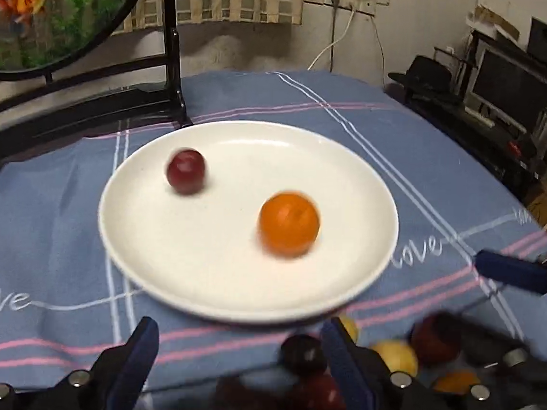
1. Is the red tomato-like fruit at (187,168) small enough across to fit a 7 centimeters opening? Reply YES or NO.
YES
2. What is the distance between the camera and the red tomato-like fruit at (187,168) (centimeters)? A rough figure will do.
It's roughly 25 centimeters from the lens.
